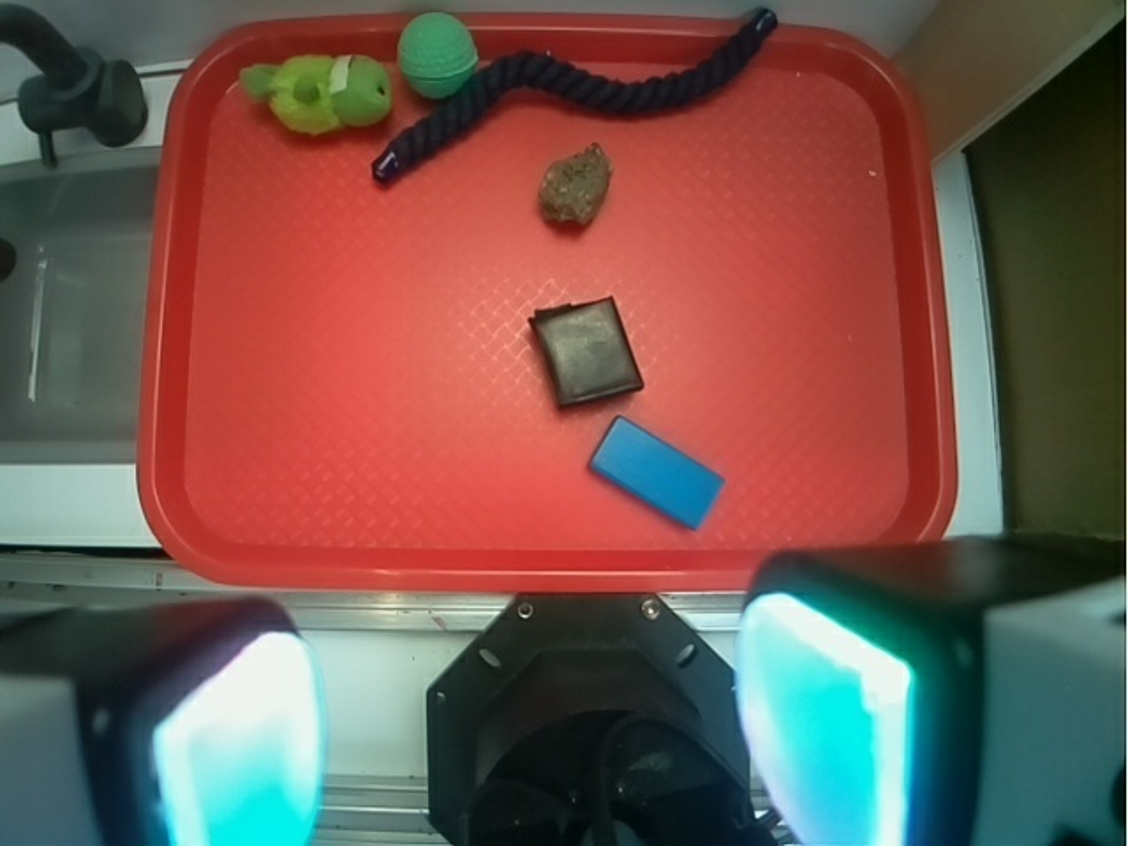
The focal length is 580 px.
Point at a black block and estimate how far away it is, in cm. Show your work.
Location: (586, 351)
Edges: (570, 305), (601, 397)
Size in the image = √((601 - 570)² + (397 - 305)²) = 97 px
Actual size ≈ 4.7 cm
Depth = focal length × actual size / size in the image = 580 × 4.7 / 97 = 28.1 cm
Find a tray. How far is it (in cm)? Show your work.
Location: (300, 404)
Edges: (149, 298), (944, 311)
Size in the image = √((944 - 149)² + (311 - 298)²) = 795 px
Actual size ≈ 40.2 cm
Depth = focal length × actual size / size in the image = 580 × 40.2 / 795 = 29.3 cm
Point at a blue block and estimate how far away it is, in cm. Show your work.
Location: (654, 469)
Edges: (603, 440), (711, 506)
Size in the image = √((711 - 603)² + (506 - 440)²) = 127 px
Actual size ≈ 6.2 cm
Depth = focal length × actual size / size in the image = 580 × 6.2 / 127 = 28.3 cm
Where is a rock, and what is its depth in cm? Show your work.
Location: (578, 185)
Edges: (539, 209), (613, 174)
Size in the image = √((613 - 539)² + (209 - 174)²) = 82 px
Actual size ≈ 4.0 cm
Depth = focal length × actual size / size in the image = 580 × 4.0 / 82 = 28.3 cm
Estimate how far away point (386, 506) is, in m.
0.286
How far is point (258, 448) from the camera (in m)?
0.288
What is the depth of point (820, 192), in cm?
30.4
